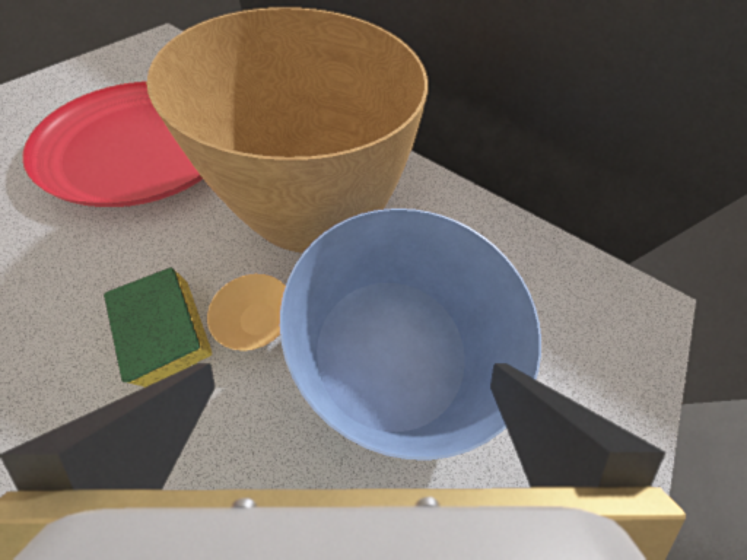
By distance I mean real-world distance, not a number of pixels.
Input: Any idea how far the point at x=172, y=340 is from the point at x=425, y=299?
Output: 27.2 centimetres.
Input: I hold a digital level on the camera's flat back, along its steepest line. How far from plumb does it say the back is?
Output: 62°.
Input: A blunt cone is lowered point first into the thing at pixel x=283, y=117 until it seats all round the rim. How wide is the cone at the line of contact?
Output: 24.6 centimetres.
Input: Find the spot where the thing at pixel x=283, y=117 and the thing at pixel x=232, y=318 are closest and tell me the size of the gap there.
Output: 4.3 centimetres.
